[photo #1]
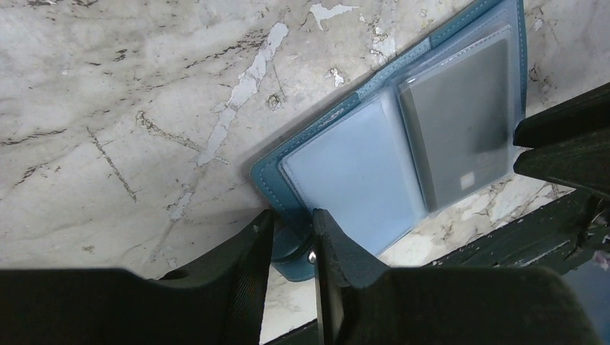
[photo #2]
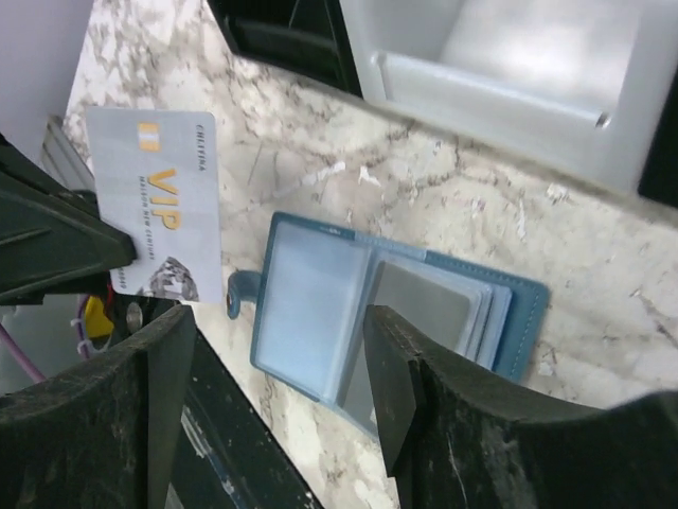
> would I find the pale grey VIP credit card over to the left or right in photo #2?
Left.
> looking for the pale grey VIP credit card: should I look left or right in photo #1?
Right.
